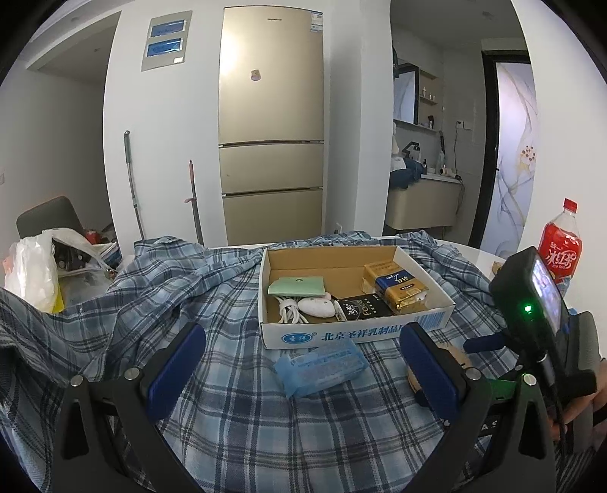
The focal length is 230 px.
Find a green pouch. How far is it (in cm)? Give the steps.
Location: (285, 286)
Edge pixels: (268, 287), (323, 286)
Size in the image = sqrt((323 - 268)**2 + (287 - 286)**2) = 55 px
Physical size ~ 7.0 cm
Depth = focal length * physical size / size in the image = 230 * 7.0 / 55 = 29.3 cm
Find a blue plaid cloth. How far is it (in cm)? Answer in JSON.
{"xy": [361, 435], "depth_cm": 14.4}
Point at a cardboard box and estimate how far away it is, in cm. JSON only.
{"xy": [338, 264], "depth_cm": 40.6}
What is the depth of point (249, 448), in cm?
13.5
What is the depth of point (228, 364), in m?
0.219
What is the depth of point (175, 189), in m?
1.406
